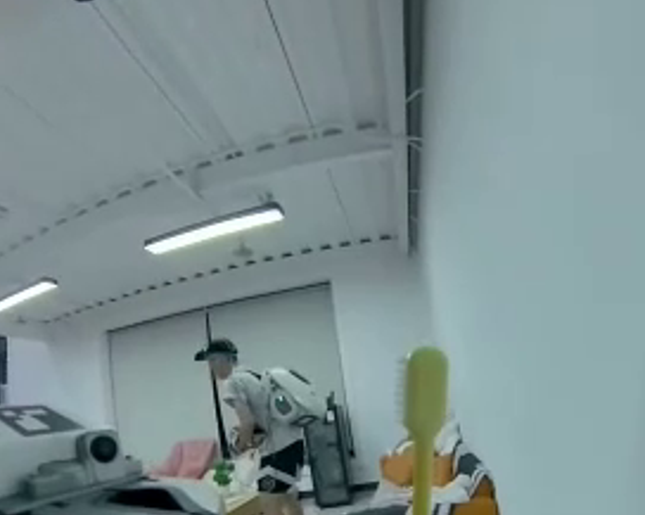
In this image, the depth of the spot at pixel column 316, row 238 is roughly 12.7 ft.
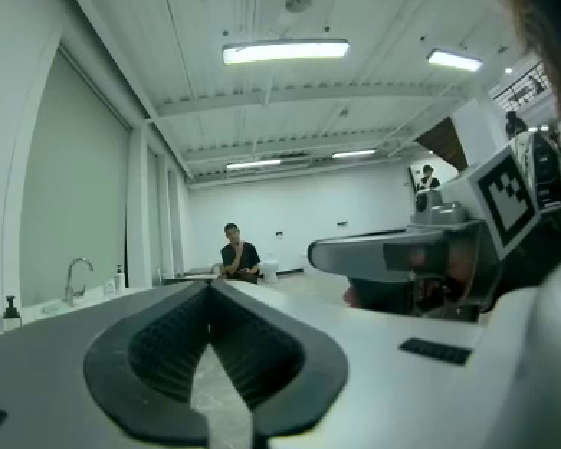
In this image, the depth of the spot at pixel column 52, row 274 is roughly 2.7 ft.
